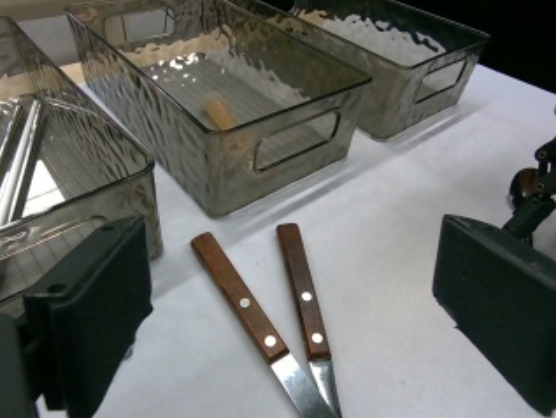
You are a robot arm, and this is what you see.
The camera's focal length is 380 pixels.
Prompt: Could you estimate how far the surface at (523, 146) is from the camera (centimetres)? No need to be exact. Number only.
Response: 40

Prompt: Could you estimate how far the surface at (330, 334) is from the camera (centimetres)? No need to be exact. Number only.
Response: 22

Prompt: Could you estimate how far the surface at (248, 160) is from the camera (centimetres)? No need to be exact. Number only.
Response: 26

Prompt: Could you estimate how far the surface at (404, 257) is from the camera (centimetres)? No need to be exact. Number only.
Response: 27

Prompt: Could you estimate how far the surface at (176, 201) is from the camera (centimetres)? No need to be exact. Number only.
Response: 29

